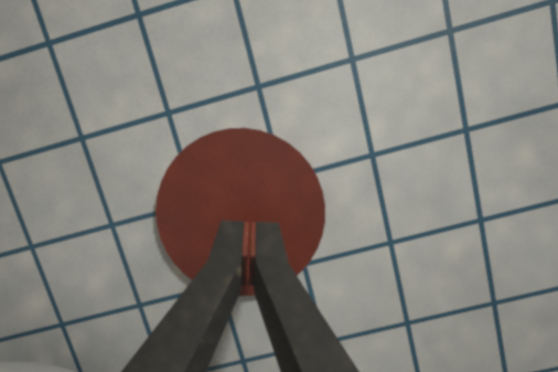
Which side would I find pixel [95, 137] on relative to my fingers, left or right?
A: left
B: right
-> A
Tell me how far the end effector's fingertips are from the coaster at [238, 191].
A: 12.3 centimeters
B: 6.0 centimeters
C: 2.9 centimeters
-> C
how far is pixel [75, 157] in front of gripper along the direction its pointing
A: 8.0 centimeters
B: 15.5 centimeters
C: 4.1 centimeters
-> C
